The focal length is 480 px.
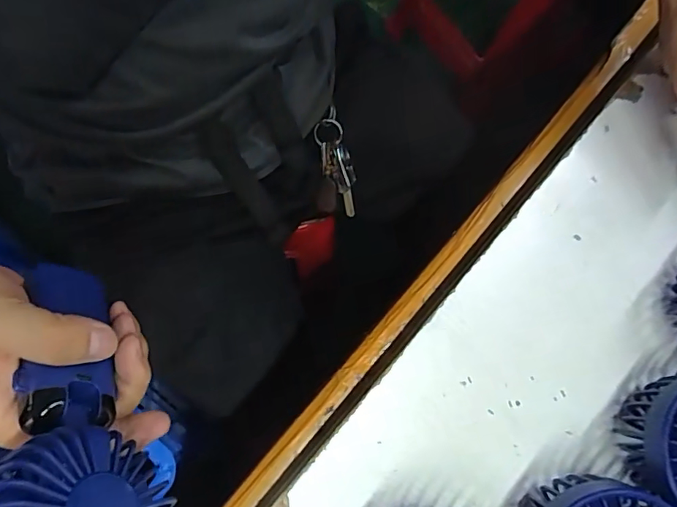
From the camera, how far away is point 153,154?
39.0cm

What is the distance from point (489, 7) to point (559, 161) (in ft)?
3.84

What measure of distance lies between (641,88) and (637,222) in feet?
0.33

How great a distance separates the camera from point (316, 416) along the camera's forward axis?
0.32 m

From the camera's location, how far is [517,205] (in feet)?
1.14

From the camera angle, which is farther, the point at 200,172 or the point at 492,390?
the point at 200,172

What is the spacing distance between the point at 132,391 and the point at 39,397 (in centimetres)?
4.8

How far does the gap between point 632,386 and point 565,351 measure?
0.148 feet

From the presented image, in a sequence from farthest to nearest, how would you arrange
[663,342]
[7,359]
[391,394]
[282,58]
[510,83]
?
[510,83], [282,58], [663,342], [391,394], [7,359]

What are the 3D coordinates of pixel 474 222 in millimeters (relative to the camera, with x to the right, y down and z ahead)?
(95, -22, 363)

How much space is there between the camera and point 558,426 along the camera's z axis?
311 mm

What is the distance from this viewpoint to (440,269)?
1.156ft

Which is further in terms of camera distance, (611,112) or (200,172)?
(200,172)

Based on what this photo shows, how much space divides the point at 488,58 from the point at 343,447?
2.944 ft

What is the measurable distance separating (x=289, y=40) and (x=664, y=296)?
32.1 centimetres

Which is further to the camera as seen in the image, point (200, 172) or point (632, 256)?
point (200, 172)

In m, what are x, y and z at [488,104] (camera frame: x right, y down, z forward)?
(0.276, -0.286, 0.970)

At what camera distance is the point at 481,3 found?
4.445 ft

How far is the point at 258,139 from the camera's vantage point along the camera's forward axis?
16.76 inches

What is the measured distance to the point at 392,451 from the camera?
0.967ft

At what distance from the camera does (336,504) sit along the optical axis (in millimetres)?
284

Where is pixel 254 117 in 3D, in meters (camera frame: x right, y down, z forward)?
(-0.075, -0.117, 0.409)

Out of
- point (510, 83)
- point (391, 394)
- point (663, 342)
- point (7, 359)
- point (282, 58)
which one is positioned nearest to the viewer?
point (7, 359)
